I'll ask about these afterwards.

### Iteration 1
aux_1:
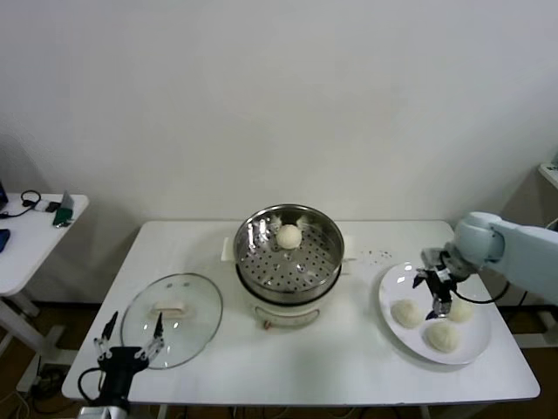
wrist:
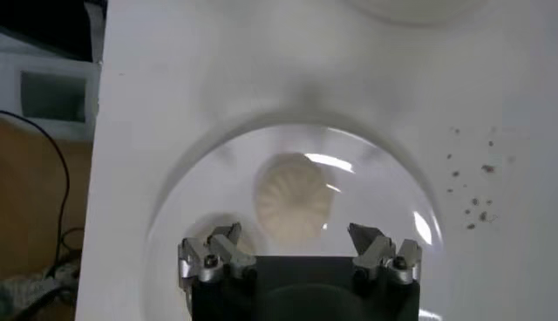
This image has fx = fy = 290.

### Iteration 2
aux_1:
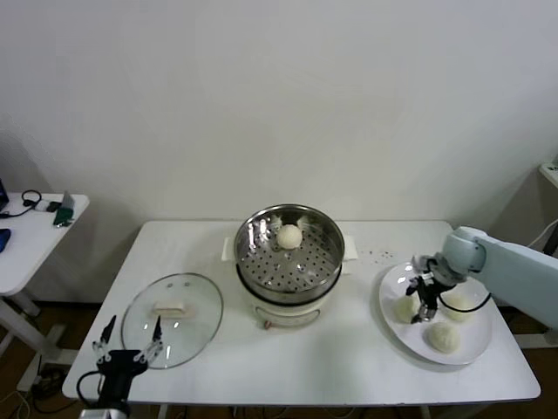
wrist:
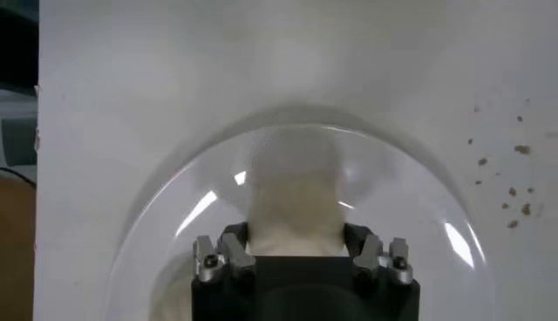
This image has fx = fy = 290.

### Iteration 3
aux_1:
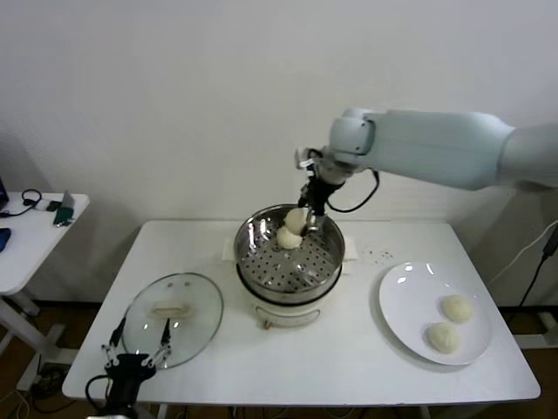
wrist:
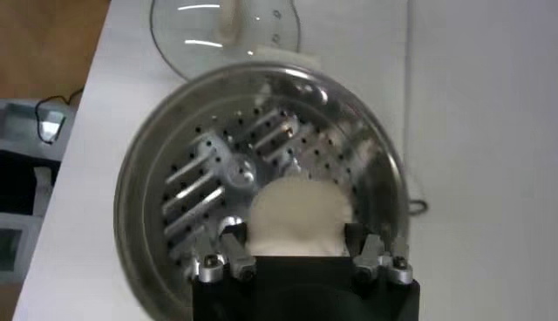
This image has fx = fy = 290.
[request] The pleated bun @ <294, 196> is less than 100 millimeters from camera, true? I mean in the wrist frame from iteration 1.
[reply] Nope
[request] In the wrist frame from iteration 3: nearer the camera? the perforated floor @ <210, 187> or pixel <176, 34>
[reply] perforated floor @ <210, 187>
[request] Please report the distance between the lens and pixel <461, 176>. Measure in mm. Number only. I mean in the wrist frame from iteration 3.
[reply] 578
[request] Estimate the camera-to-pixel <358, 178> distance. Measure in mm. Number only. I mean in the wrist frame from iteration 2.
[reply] 250
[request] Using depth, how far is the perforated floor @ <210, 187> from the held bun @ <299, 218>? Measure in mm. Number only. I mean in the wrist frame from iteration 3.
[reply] 157
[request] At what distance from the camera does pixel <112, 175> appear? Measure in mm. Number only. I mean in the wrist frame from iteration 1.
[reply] 299
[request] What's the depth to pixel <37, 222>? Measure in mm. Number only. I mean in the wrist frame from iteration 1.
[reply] 975
